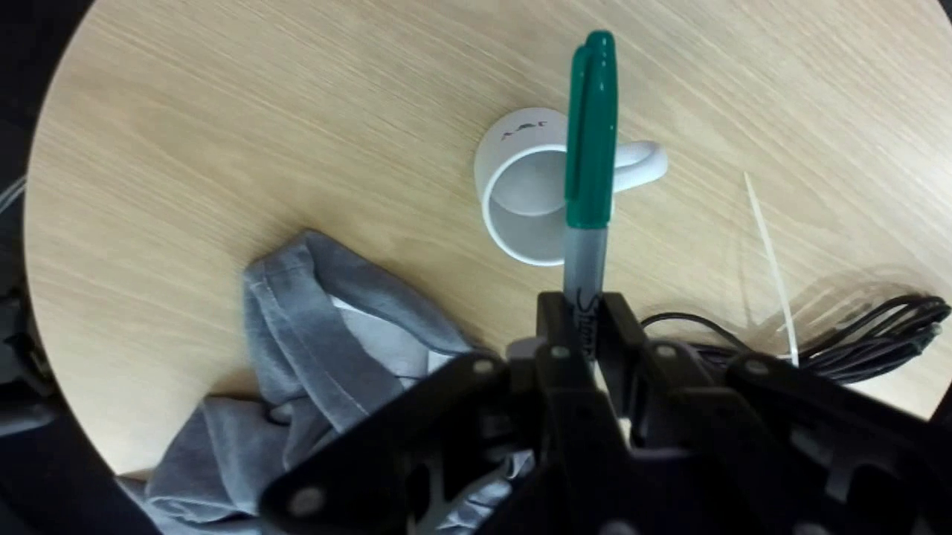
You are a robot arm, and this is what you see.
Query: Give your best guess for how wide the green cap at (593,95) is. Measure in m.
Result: 0.013 m.
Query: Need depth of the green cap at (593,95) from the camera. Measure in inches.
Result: 5.8 in.
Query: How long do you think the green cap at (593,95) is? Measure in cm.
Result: 5.3 cm.
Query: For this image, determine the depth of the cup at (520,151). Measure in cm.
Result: 35.8 cm.
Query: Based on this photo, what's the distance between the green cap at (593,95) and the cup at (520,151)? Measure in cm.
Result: 21.2 cm.
